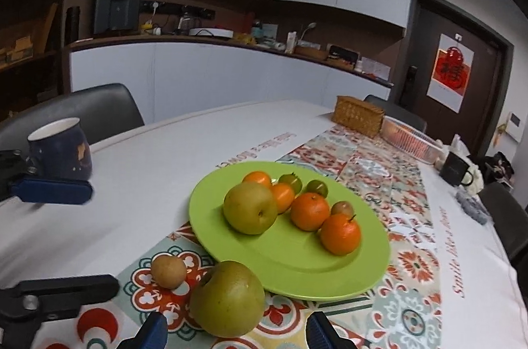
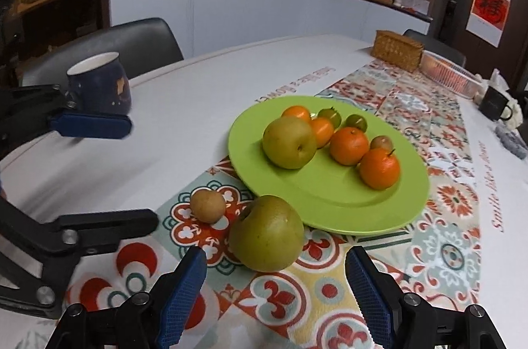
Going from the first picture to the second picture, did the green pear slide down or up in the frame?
up
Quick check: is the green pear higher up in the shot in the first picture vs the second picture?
no
